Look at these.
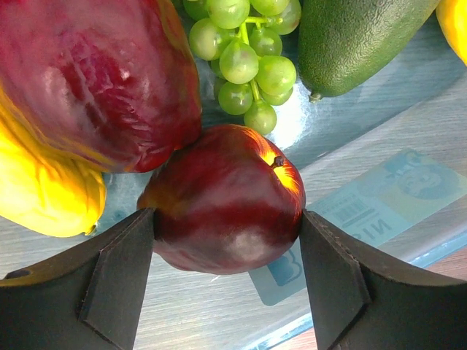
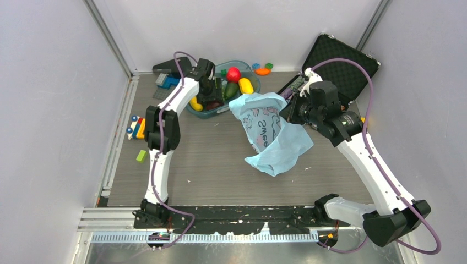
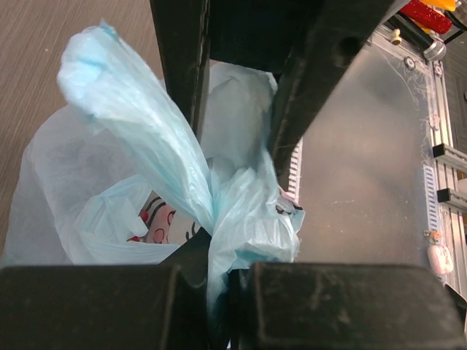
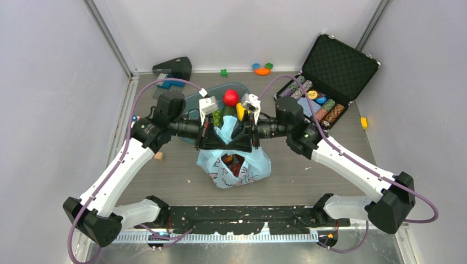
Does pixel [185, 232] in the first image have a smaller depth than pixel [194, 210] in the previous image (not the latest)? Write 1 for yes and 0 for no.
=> 0
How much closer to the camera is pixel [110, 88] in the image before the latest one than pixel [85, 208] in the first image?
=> 59 mm
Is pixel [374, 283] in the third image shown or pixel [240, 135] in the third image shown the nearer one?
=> pixel [374, 283] in the third image shown
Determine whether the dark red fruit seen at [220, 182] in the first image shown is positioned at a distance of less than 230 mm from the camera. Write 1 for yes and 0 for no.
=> 1
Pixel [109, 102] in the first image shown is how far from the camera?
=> ~107 mm
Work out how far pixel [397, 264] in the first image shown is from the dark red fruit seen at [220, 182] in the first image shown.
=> ~70 mm
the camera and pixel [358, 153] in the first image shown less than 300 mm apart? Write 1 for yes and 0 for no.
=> 1
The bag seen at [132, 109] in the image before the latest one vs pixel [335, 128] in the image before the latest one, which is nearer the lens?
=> the bag seen at [132, 109] in the image before the latest one
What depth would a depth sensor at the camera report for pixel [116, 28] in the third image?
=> ~477 mm
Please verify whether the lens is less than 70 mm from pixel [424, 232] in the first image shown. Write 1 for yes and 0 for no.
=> 0
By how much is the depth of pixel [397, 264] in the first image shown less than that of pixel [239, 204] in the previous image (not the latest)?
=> 23 mm
